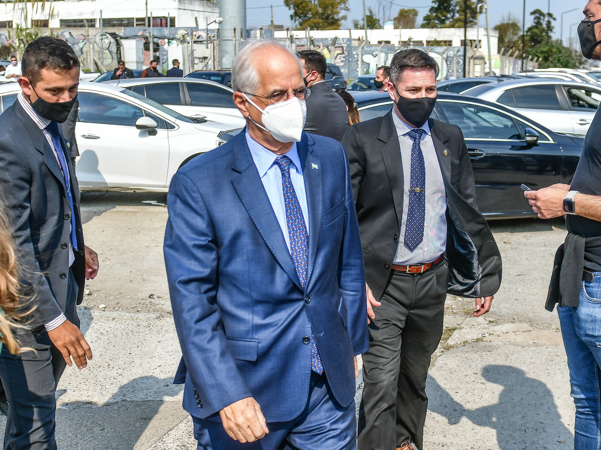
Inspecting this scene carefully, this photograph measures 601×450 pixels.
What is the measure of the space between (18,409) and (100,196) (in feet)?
27.3

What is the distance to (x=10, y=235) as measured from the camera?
186cm

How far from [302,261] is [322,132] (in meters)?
3.15

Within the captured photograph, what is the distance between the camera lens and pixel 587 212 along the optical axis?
8.53 ft

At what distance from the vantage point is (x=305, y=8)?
240 feet

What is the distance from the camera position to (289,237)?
2.24m

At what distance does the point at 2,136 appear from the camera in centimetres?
263

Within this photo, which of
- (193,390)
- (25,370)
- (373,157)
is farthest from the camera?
(373,157)

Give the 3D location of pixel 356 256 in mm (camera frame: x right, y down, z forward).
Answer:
(210, 120, 2492)

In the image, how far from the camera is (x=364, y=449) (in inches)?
123

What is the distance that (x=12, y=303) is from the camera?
176 centimetres

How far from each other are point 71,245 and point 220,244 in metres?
1.10

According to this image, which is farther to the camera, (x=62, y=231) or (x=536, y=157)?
(x=536, y=157)

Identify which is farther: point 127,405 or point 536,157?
point 536,157

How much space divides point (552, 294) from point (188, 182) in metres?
1.76

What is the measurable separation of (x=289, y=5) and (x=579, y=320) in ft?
248

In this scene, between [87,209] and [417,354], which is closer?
[417,354]

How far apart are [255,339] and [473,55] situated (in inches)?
1429

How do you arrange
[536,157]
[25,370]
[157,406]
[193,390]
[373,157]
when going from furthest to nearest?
1. [536,157]
2. [157,406]
3. [373,157]
4. [25,370]
5. [193,390]

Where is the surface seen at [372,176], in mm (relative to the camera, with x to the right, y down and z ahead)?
(349, -236, 3199)

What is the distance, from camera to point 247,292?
7.10 feet

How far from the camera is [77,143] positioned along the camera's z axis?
9029 mm

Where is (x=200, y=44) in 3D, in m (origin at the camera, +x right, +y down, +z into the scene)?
(-5.17, -9.36, 34.12)
